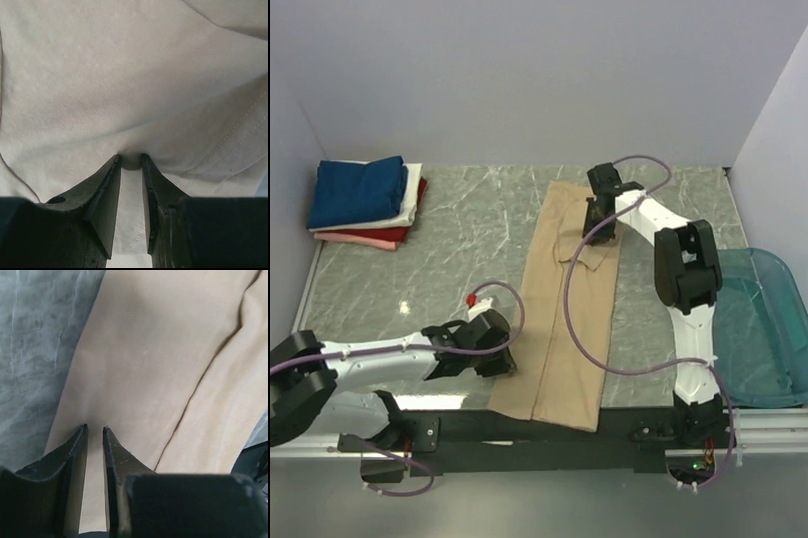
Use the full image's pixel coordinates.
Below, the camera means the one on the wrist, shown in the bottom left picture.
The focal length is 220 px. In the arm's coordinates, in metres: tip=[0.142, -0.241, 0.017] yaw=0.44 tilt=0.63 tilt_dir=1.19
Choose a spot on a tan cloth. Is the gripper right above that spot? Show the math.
Tan cloth: at (149, 370)
Where the gripper would land: (92, 428)
Offset right in the picture ≈ 0.043 m
Offset up in the picture ≈ 0.036 m
Picture right, in the arm's axes = (cos(yaw), sin(yaw)) = (cos(0.44), sin(0.44)) = (0.905, 0.426)
Picture up, in the arm's axes = (-sin(yaw), cos(yaw)) = (-0.426, 0.905)
Move = offset right × picture right + offset up × picture up = 0.043 × (0.905, 0.426) + 0.036 × (-0.426, 0.905) = (0.024, 0.051) m
New position = tip + move = (0.142, -0.241) + (0.024, 0.051) = (0.166, -0.190) m
Length of the move = √(0.024² + 0.051²) = 0.056 m
Lined up (within 0.02 m)? 0.056 ≥ 0.02, so no
